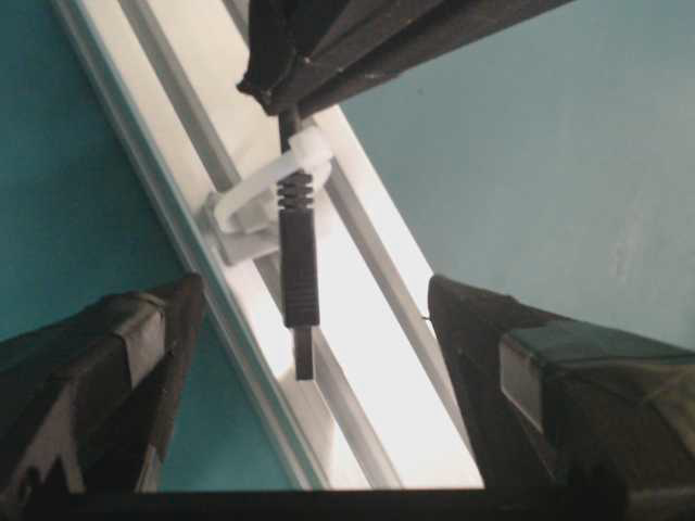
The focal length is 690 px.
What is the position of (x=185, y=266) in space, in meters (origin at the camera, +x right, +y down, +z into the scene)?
(-0.044, 0.003, 0.202)

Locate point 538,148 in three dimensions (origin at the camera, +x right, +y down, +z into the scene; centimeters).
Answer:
(7.7, -4.0, 26.1)

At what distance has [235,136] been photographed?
0.637 feet

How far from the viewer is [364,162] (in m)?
0.20

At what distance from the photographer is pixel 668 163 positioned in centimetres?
27.9

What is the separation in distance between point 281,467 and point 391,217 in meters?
0.08

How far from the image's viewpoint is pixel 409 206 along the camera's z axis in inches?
9.28

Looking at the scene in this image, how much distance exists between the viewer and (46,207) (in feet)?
0.65

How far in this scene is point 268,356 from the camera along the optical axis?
0.18 m

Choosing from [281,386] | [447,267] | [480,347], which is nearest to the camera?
[480,347]

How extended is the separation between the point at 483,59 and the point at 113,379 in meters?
0.21

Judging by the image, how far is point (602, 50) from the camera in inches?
11.31

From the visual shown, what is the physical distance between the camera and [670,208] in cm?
27.2

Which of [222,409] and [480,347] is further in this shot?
[222,409]

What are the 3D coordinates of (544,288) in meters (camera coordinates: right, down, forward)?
(0.074, 0.012, 0.243)

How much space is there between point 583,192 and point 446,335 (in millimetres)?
134

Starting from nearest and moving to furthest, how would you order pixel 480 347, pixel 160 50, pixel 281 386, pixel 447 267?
pixel 480 347, pixel 281 386, pixel 160 50, pixel 447 267

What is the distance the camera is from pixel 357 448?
178mm

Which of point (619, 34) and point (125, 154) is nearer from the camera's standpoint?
point (125, 154)

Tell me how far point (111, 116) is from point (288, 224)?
8.2cm

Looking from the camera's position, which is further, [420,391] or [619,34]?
[619,34]

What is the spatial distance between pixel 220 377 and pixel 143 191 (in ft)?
0.20

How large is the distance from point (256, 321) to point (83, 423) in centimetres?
8.6
